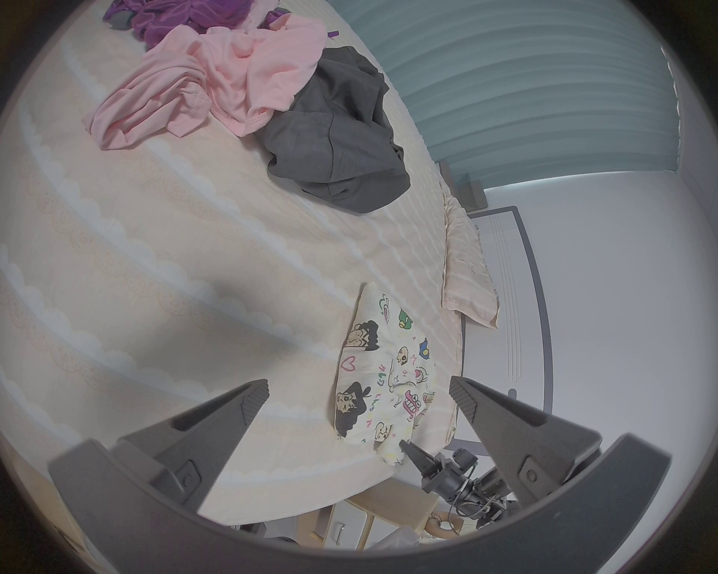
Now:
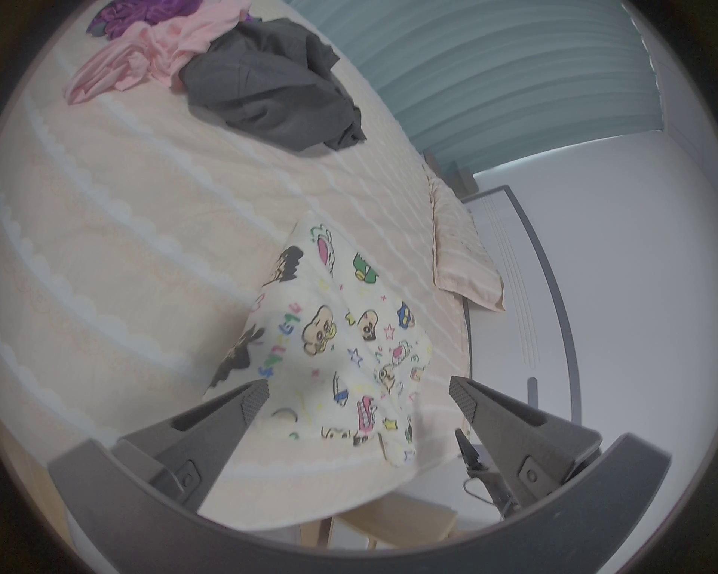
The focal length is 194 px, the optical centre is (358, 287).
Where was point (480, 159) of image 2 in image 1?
[493, 175]
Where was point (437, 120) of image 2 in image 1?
[457, 133]
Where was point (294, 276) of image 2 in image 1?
[377, 346]
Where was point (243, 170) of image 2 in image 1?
[324, 245]
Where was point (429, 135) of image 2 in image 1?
[447, 146]
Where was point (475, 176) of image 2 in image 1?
[485, 191]
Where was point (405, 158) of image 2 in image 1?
[427, 180]
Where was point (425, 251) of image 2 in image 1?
[437, 277]
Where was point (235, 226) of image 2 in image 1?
[324, 302]
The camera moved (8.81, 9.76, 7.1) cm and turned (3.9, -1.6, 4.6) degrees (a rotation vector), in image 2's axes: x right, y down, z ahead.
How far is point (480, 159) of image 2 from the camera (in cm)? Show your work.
Match in image 1: (493, 175)
Lens distortion: too large to triangulate
Depth ≈ 121.6 cm
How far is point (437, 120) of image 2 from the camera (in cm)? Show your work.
Match in image 1: (457, 133)
Lens distortion: too large to triangulate
Depth ≈ 102.3 cm
